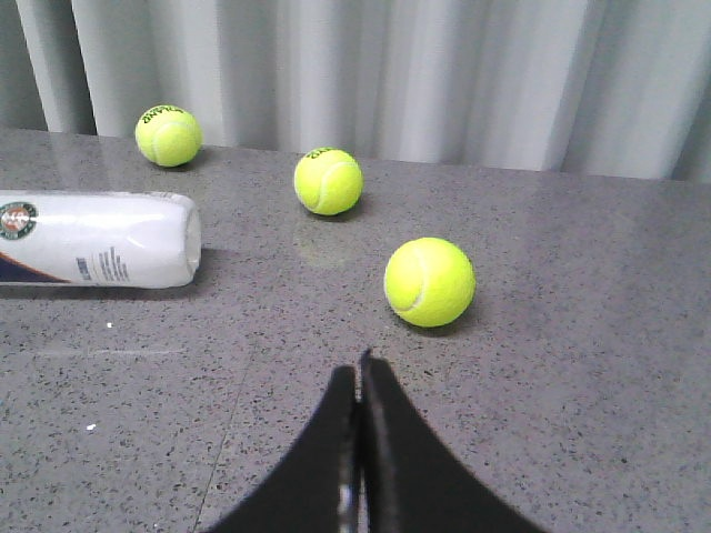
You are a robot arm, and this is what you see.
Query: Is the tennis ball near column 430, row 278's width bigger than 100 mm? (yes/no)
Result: no
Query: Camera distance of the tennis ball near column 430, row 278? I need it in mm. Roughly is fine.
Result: roughly 378 mm
